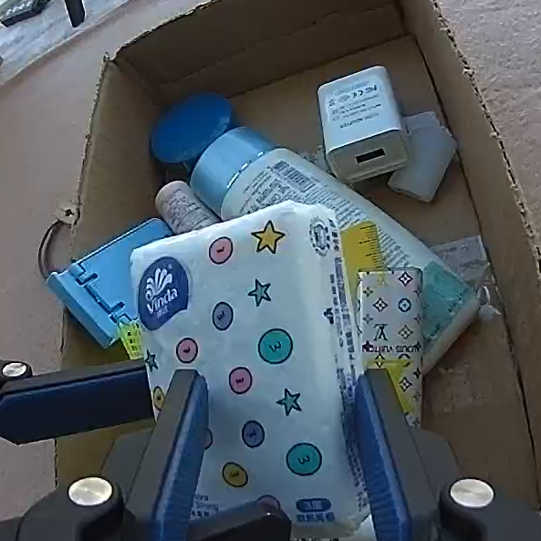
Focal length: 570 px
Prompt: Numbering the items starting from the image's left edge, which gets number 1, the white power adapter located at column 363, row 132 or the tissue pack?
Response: the tissue pack

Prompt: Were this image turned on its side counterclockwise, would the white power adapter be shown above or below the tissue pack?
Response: above

